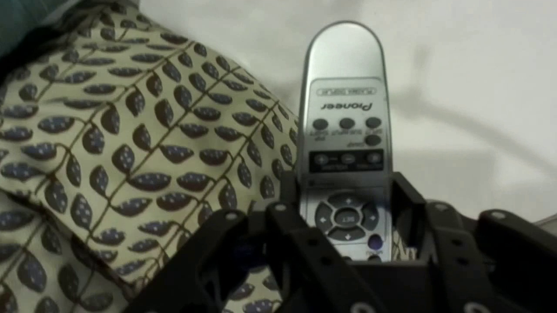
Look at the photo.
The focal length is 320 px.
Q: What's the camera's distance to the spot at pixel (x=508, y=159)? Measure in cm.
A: 31.4 cm
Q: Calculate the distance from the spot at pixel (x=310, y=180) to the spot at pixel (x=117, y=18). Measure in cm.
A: 22.9 cm
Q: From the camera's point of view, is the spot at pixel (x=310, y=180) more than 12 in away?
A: Nope
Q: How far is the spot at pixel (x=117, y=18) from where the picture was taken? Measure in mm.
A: 269 mm
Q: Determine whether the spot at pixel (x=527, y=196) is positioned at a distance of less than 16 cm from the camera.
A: Nope
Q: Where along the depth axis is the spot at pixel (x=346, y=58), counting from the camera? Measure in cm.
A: 15.7 cm
